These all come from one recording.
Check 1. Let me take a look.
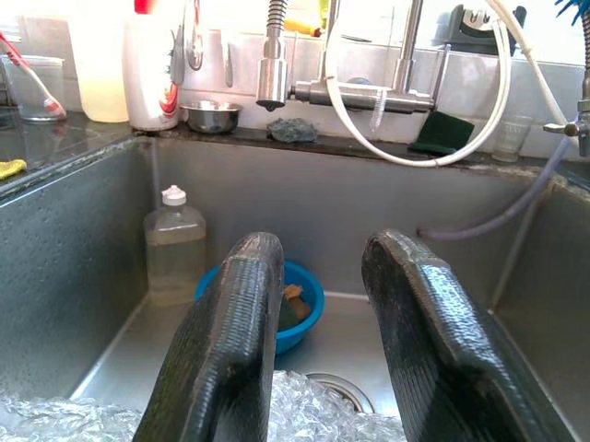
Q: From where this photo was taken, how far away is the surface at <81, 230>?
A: Roughly 36.5 centimetres
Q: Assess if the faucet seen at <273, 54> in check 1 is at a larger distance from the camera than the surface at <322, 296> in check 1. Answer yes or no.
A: No
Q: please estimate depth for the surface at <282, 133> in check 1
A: Roughly 49.1 centimetres
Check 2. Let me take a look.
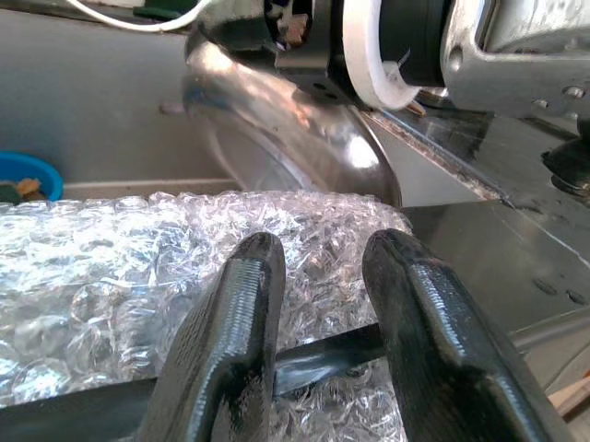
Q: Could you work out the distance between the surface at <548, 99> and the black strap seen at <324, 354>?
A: Roughly 8.9 centimetres
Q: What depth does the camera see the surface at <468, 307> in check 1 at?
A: Roughly 6.3 centimetres
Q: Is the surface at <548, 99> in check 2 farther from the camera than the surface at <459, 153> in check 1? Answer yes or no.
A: No
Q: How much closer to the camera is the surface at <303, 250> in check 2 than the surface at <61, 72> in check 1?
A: 38.1 centimetres
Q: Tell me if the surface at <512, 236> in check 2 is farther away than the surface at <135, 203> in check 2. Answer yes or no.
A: Yes
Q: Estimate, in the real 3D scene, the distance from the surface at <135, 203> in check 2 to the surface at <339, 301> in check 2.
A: Roughly 6.9 centimetres
